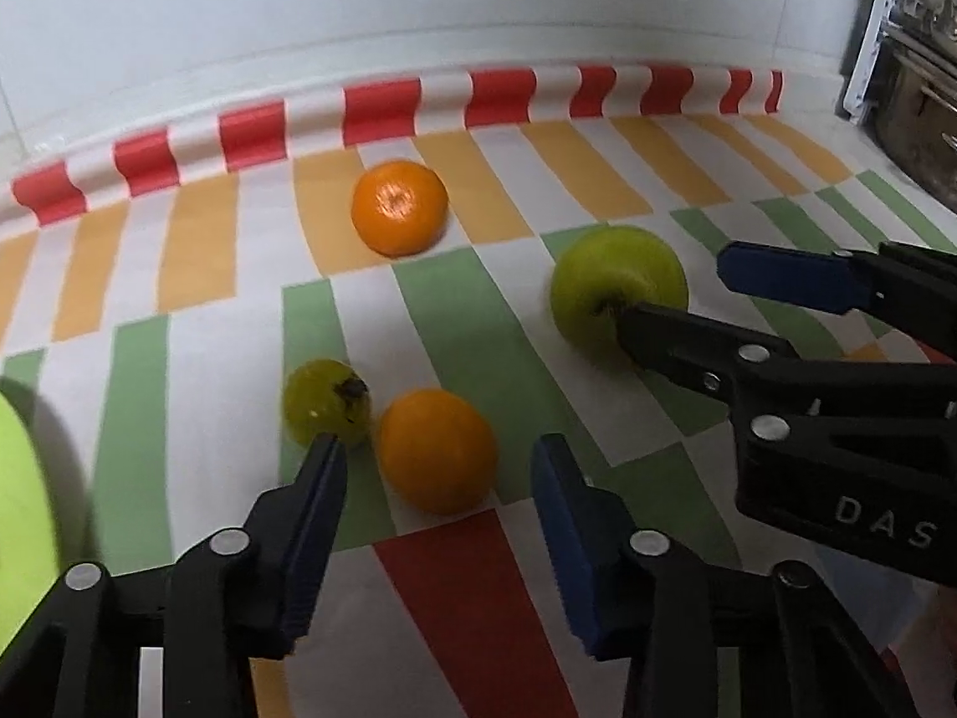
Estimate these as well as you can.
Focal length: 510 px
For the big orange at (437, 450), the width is 4 centimeters.
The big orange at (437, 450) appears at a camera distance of 13 centimeters.
